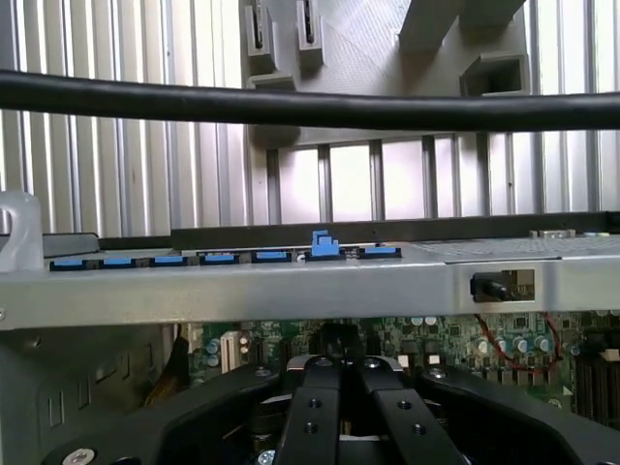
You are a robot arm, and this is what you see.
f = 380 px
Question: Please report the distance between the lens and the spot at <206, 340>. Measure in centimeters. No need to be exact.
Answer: 28 cm

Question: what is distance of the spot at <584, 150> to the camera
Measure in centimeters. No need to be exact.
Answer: 28 cm

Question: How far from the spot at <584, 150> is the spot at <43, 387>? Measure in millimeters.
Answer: 361 mm

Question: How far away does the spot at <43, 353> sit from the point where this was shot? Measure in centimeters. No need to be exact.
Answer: 15 cm

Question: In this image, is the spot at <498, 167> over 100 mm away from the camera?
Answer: Yes

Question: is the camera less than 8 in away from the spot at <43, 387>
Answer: Yes

